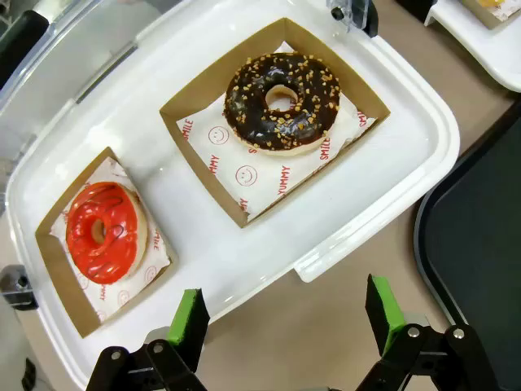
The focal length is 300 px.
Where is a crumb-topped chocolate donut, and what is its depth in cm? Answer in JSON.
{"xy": [295, 130], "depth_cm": 20.7}
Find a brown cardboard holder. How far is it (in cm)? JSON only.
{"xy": [208, 85], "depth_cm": 24.7}
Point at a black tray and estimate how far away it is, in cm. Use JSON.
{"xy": [467, 228], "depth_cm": 20.6}
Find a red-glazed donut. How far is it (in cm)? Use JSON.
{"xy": [107, 254], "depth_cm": 23.1}
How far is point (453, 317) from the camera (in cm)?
19.8
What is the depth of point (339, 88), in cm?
23.6
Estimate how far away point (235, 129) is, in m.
0.22
